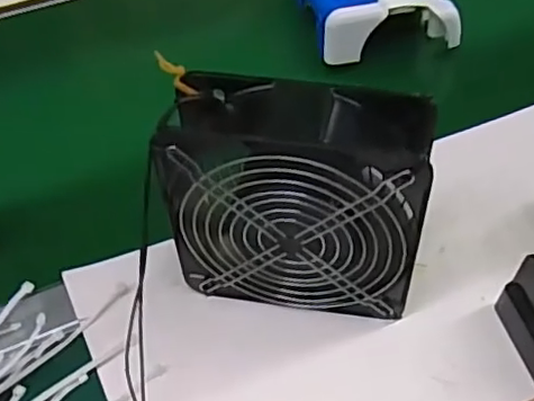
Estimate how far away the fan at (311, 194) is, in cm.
41.3
